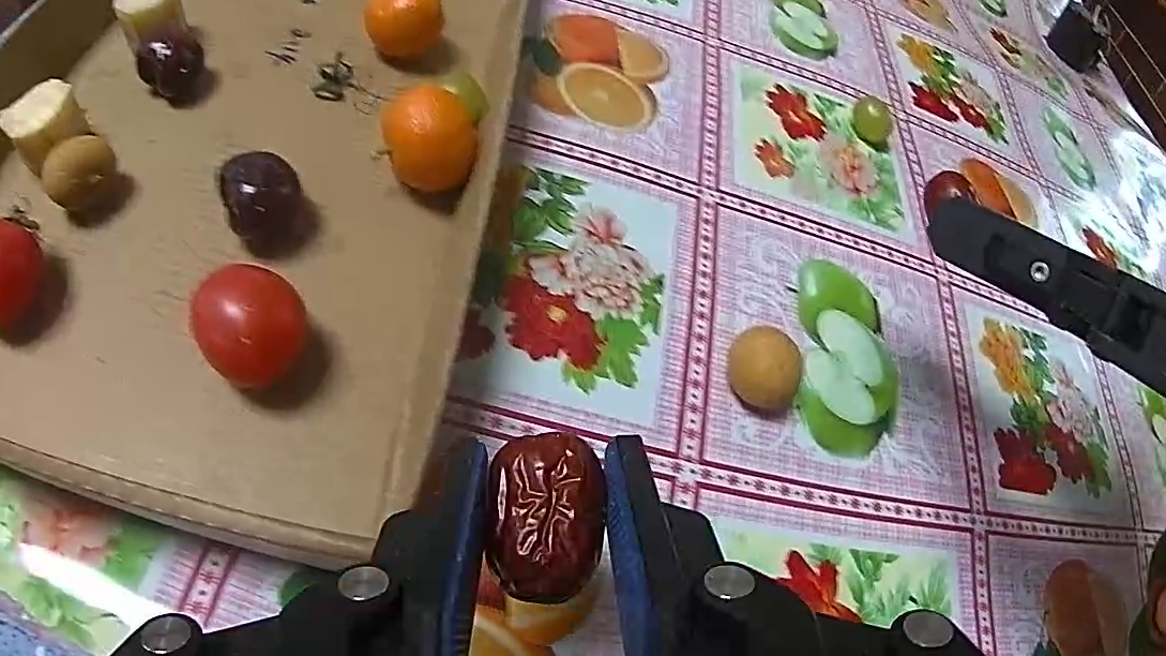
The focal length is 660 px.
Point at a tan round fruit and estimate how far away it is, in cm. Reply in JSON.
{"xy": [763, 363], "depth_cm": 20.2}
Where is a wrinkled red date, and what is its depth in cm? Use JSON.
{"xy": [543, 480], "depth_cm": 11.2}
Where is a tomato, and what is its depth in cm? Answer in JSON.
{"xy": [245, 311], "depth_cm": 15.9}
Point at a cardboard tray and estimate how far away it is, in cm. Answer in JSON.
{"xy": [103, 403], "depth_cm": 16.2}
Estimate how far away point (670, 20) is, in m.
0.342
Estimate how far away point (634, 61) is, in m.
0.310
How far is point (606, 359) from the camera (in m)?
0.213
